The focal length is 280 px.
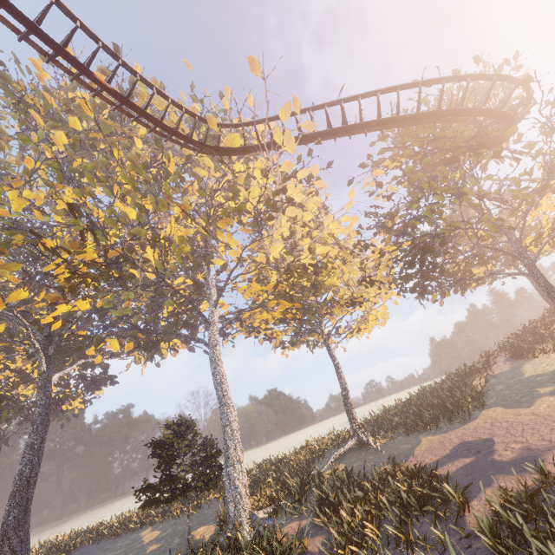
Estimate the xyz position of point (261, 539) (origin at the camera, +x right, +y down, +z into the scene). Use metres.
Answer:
(-0.70, 11.43, 12.09)

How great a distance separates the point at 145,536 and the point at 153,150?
2885 centimetres

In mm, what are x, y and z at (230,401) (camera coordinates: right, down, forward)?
(-3068, 8079, 18016)

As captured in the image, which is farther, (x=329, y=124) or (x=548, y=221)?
(x=548, y=221)

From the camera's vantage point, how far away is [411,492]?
37.1 feet

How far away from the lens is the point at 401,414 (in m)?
21.5

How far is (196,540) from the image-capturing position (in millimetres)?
15852

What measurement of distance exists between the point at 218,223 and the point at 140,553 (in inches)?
815

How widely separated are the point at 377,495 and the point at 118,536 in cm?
2118

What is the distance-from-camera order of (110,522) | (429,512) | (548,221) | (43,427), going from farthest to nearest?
(110,522)
(548,221)
(43,427)
(429,512)

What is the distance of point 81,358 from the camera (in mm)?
29188

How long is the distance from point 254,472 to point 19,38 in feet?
101

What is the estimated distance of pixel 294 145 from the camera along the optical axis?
631 inches

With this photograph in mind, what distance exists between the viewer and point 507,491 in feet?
30.2

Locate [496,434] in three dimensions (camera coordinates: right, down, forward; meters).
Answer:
(10.95, 7.87, 13.88)

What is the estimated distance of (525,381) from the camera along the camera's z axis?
61.3ft

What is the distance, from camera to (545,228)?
18.8 meters

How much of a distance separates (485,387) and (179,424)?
21.8m

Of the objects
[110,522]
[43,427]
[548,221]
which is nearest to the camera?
[43,427]

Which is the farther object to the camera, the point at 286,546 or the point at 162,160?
the point at 162,160

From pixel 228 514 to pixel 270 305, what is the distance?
11756mm

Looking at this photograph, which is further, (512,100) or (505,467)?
(512,100)

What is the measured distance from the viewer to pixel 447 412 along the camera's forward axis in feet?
63.0
